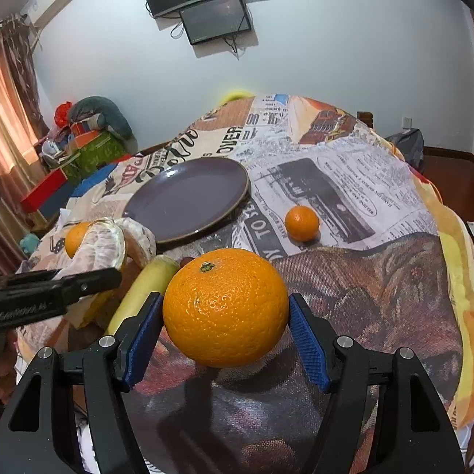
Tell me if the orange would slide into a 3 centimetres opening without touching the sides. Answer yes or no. No
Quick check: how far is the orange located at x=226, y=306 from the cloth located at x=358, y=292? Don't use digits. Thirteen centimetres
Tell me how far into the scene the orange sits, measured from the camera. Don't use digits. Nine centimetres
